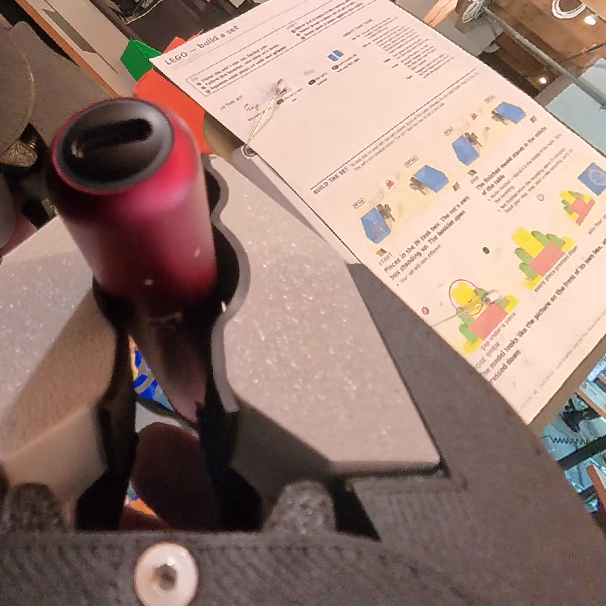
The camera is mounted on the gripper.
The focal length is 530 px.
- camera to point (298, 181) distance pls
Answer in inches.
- 18 inches
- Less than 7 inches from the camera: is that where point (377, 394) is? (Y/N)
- Y
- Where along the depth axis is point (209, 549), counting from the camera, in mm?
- 56 millimeters
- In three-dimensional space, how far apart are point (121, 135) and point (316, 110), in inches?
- 18 inches
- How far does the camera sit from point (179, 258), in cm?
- 8 centimeters
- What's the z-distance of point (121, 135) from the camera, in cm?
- 7 centimeters
